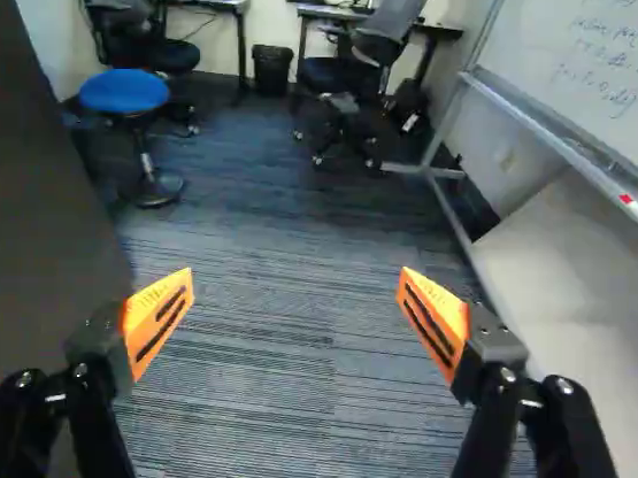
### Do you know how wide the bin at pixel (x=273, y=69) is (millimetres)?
310 millimetres.

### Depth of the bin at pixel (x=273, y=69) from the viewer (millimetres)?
2525 millimetres.

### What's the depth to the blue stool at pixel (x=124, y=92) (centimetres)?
106.6 centimetres.

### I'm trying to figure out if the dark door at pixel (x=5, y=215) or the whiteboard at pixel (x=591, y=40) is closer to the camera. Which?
The dark door.

